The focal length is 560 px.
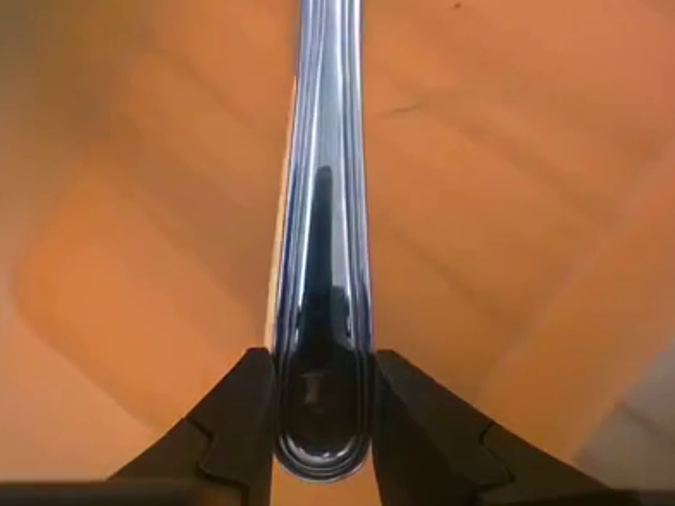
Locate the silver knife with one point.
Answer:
(322, 190)

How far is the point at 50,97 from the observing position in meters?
0.205

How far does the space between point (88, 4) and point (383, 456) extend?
0.637 ft

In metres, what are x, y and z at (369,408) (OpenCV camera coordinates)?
(0.006, 0.029, 0.102)

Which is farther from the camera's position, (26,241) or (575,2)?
(26,241)

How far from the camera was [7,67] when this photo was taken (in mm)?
209

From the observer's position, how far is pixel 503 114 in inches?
6.92

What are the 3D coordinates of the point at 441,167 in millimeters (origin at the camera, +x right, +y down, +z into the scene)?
(31, -26, 178)

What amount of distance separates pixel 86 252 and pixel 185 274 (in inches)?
1.64

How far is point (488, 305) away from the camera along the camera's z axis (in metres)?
0.177

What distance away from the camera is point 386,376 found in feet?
0.306

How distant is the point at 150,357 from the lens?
7.78 inches

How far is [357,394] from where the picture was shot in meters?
0.100

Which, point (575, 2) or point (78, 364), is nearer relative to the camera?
point (575, 2)

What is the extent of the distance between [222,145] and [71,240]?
7.0 cm

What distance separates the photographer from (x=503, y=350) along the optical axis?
0.175 metres

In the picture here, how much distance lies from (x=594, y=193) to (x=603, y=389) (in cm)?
5.7
